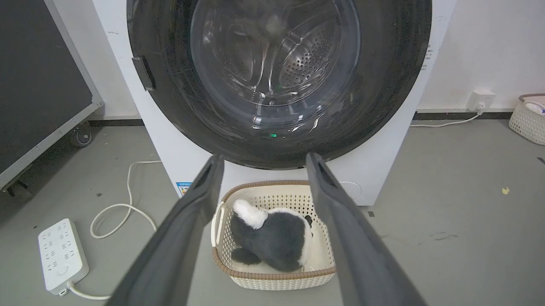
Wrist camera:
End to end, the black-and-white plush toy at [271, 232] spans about 8.2 inches.
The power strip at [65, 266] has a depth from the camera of 21.2 inches.
